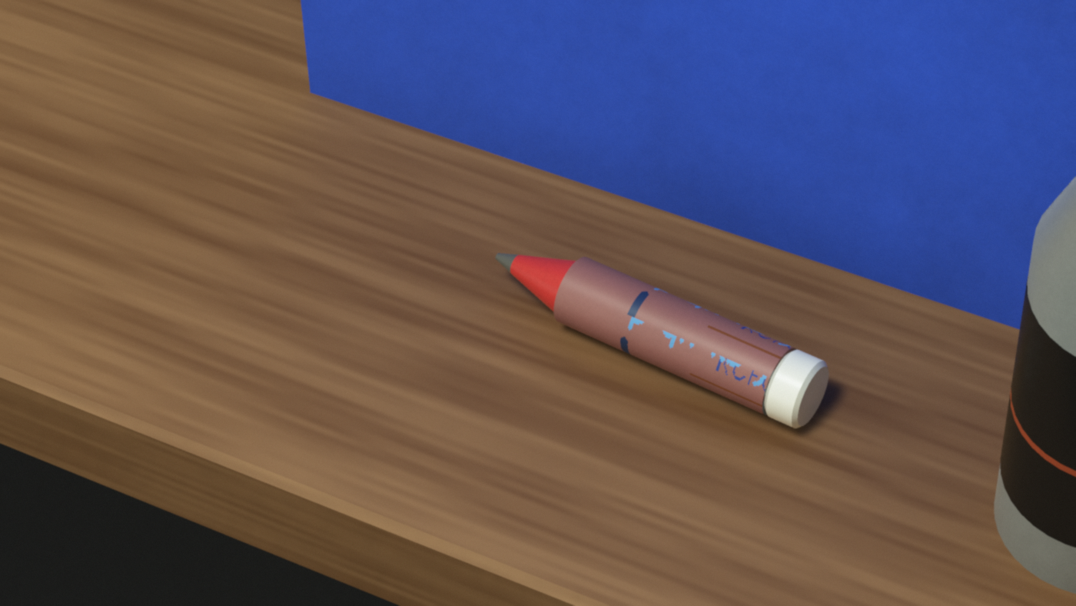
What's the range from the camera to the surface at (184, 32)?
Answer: 746 mm.
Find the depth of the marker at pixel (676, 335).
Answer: 647 mm.
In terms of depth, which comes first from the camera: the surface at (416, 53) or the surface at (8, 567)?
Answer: The surface at (416, 53).
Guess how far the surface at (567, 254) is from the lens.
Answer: 687 mm.
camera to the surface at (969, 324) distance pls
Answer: 668 mm.
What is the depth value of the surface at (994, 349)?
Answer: 663 mm.
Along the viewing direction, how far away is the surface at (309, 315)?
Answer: 675 mm.
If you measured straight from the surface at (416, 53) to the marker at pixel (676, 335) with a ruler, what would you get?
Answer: 107 mm.
